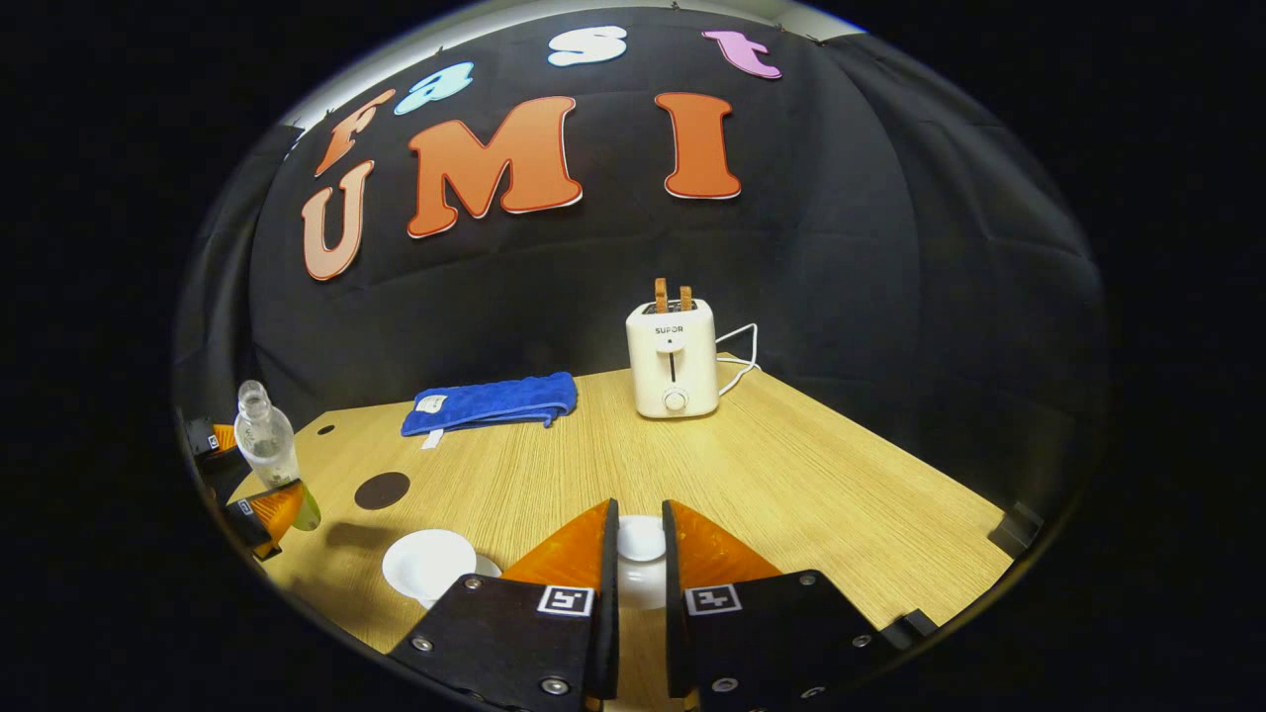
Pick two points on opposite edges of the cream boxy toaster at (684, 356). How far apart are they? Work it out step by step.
Real span ≈ 12.3 cm
Edges: (630, 363), (715, 353)
Span in the image = sqrt((715 - 630)^2 + (363 - 353)^2) = 86 px
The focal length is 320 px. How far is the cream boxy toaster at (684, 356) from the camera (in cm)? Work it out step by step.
Depth = focal length * real span / span in the image = 320 * 12.3 / 86 = 45.8 cm
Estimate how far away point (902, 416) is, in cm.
49.2
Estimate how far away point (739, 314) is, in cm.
69.7
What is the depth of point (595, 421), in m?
0.506
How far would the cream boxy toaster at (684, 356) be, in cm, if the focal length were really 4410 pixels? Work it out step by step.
Depth = focal length * real span / span in the image = 4410 * 12.3 / 86 = 630.7 cm
